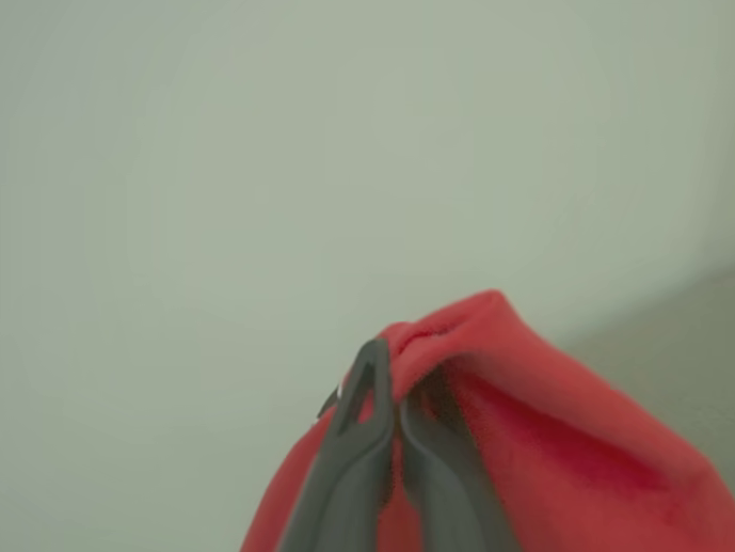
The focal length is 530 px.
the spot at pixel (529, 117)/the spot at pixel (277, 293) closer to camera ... the spot at pixel (277, 293)
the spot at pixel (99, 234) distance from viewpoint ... 433 mm
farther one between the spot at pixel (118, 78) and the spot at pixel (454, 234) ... the spot at pixel (454, 234)
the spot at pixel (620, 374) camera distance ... 582 mm
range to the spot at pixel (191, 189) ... 458 mm
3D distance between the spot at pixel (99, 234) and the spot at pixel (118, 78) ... 123 mm
